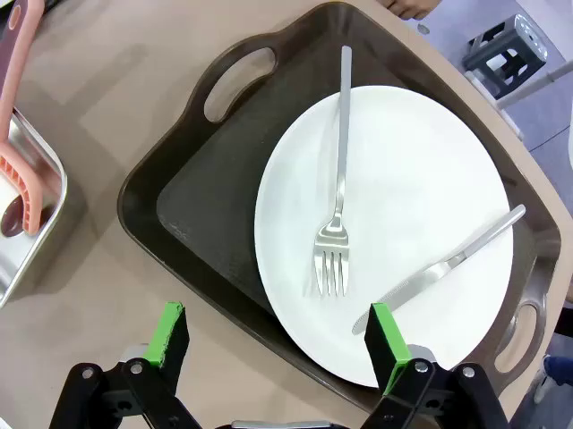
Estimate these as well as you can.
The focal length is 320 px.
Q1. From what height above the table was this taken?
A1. 9.5in

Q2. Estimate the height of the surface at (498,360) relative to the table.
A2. 0.0in

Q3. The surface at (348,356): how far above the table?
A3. 0.7in

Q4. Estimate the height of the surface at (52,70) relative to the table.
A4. 0.0in

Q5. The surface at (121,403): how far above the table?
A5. 5.6in

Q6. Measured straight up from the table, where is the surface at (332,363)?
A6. 0.8in

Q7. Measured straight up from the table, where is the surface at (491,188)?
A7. 0.6in

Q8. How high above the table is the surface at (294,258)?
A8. 0.6in

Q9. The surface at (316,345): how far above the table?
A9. 0.8in

